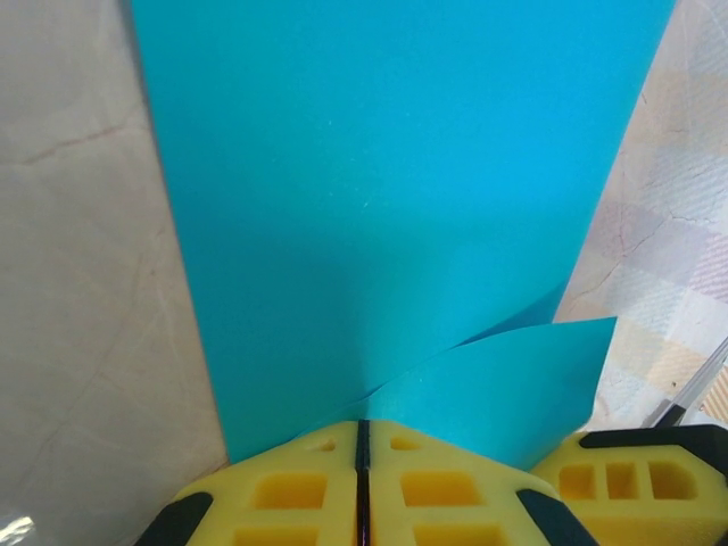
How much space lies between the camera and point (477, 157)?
0.260 feet

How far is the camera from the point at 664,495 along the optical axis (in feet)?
0.408

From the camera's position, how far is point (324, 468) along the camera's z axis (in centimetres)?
6.9

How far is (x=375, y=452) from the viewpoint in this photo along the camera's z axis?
0.074m

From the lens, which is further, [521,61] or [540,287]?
[540,287]

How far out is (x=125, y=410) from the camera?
0.057 meters

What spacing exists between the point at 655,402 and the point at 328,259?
0.385m

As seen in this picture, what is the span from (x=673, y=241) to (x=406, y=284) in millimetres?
170

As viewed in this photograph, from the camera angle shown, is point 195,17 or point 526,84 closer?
point 195,17

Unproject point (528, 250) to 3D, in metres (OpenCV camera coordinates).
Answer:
(0.040, -0.006, 0.105)

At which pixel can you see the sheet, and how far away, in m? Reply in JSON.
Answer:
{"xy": [375, 205], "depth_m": 0.069}

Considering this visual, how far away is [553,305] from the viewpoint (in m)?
0.128

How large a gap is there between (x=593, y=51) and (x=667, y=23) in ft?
0.116

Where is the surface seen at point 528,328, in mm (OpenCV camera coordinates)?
(43, 14, 112)

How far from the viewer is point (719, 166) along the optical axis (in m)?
0.188

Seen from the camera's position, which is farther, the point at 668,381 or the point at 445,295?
the point at 668,381

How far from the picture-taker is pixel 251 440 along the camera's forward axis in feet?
0.240
